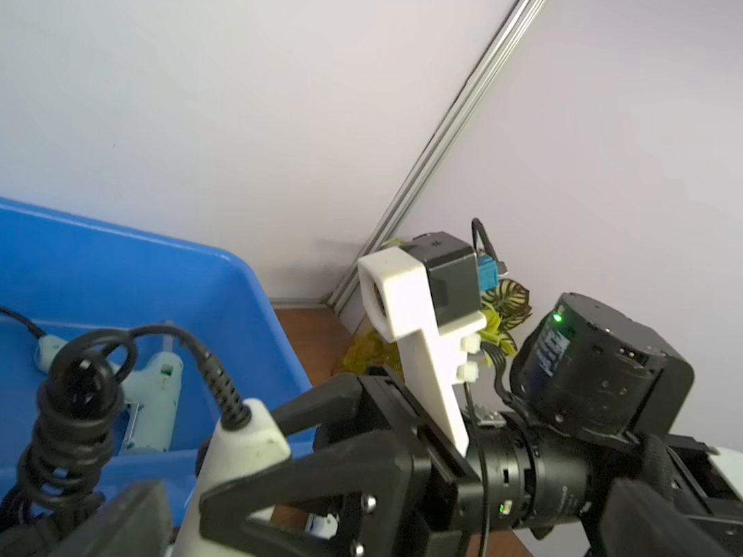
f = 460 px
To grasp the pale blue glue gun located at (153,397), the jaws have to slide left.
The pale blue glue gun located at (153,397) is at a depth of 0.459 metres.
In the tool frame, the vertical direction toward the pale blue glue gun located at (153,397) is down.
